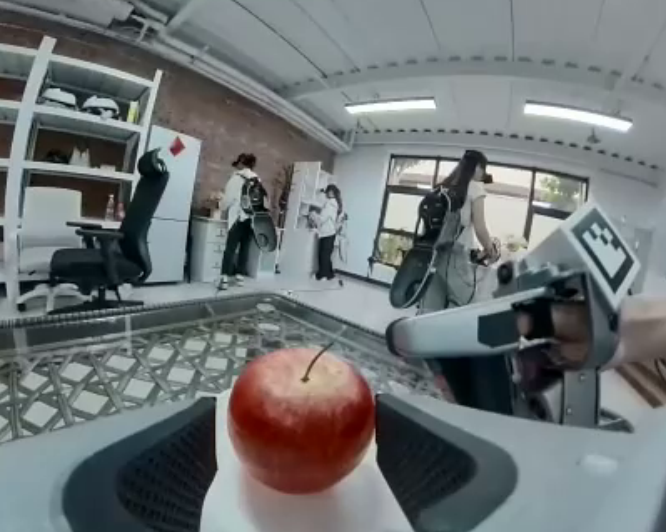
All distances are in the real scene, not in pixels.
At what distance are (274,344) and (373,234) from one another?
491.5 centimetres

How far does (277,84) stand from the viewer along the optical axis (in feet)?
10.892

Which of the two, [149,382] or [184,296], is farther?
[184,296]

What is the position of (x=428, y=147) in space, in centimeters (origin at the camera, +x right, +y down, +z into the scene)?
(184.4, -225.5, 453.3)

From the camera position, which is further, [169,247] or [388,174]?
[388,174]

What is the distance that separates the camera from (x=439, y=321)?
0.139 m

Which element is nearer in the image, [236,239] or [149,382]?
[149,382]

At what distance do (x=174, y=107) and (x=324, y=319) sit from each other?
3247 mm

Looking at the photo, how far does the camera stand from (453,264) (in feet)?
5.168

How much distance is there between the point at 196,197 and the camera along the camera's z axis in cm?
283.6

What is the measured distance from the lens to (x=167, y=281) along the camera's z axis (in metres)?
2.195

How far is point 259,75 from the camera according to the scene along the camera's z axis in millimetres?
3092

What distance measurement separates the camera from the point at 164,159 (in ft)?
6.238

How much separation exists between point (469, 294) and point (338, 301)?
1.870 meters

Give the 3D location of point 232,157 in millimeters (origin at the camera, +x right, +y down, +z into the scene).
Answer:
(-1354, -1525, 3182)

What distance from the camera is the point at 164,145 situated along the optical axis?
186.8 cm

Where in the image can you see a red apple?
(302, 419)

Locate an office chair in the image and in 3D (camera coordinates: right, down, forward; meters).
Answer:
(99, 266), at (-1.202, -0.011, 0.989)

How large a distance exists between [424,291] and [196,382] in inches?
63.47
